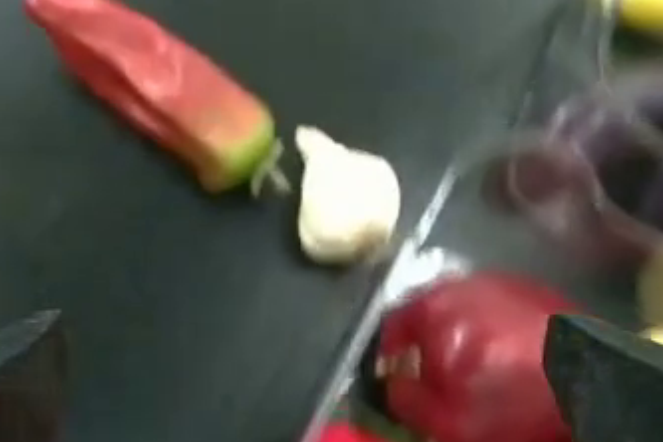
(1) Which edge should a side-to-side scan start from, left or right, if the red chili located at (150, 80) is meant to come after the white garlic?
Solution: right
(2) In a mirrored, selfie-style preview of this shot, which way from the white garlic is the red chili located at (150, 80): left or right?
Solution: right
